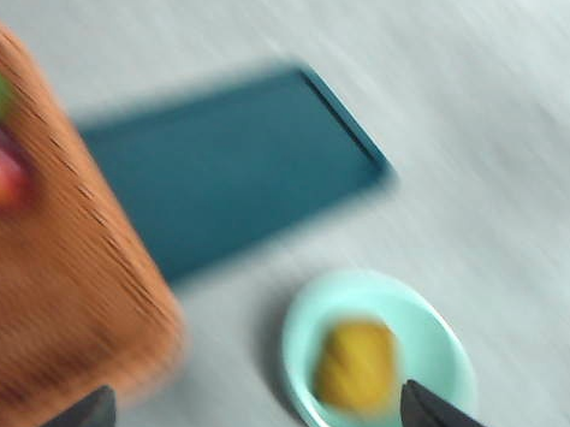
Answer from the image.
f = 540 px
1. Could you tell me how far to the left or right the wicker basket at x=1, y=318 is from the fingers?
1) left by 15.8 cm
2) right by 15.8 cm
1) left by 15.8 cm
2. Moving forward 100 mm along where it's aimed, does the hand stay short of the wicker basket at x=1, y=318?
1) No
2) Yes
2) Yes
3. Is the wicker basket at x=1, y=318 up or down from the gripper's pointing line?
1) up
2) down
2) down
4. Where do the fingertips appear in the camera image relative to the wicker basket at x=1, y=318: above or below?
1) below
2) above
1) below
